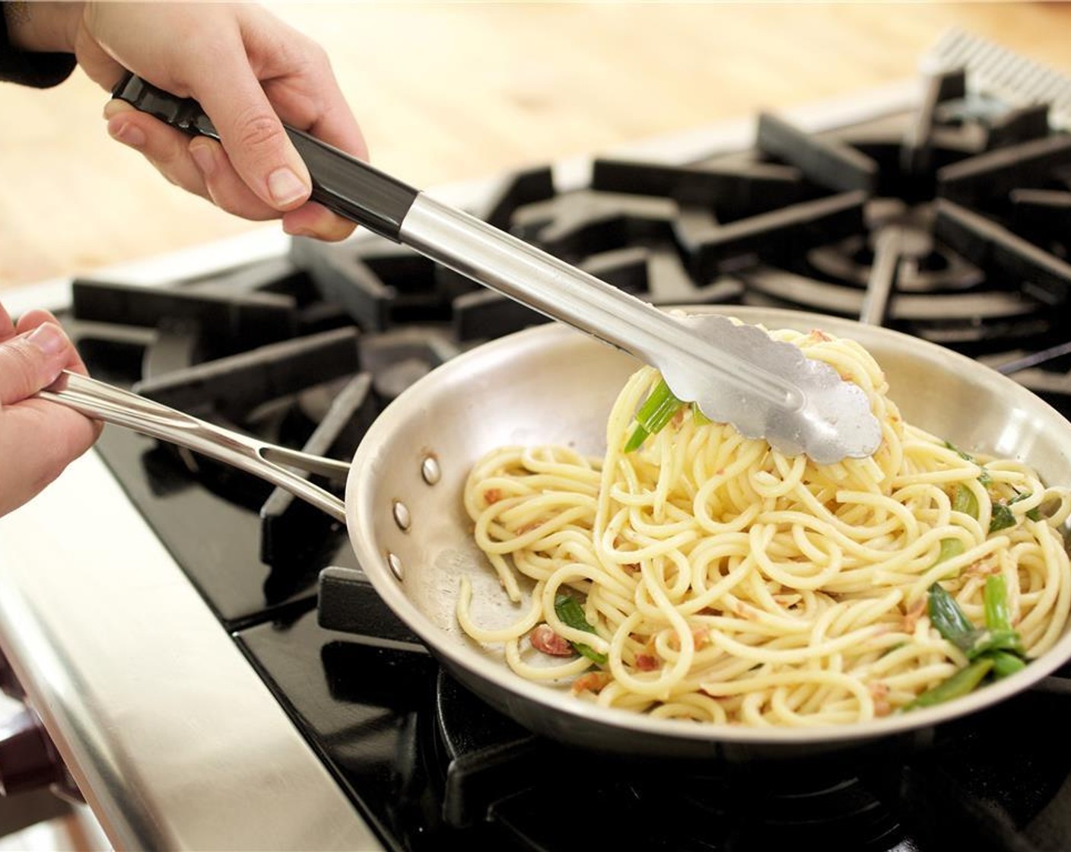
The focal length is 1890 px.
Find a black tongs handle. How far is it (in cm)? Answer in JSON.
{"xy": [319, 160], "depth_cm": 68.5}
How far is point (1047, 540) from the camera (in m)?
0.645
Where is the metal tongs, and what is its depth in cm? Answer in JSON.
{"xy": [589, 306], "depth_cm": 64.0}
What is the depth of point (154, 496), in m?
0.740
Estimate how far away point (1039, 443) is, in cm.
67.5
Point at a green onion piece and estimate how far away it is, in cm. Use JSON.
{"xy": [955, 685], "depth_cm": 59.0}
